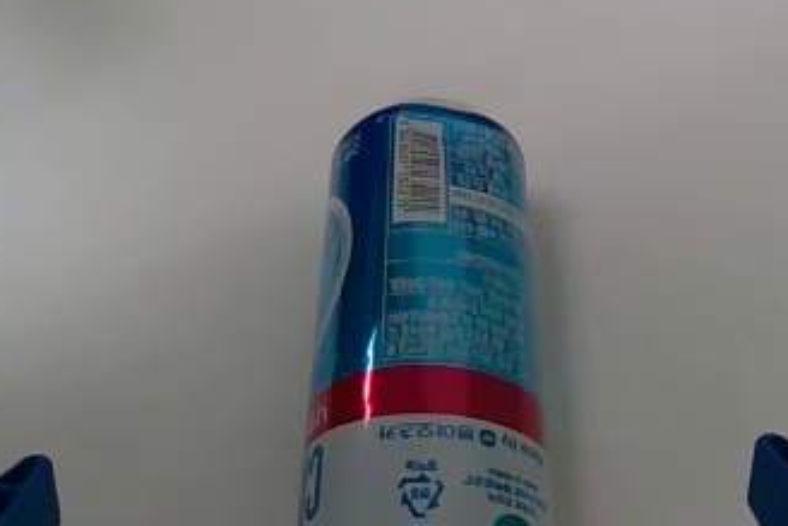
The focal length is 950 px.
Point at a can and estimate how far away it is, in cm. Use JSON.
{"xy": [421, 522], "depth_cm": 17.3}
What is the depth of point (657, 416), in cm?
23.4
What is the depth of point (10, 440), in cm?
24.7
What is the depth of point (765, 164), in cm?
28.2
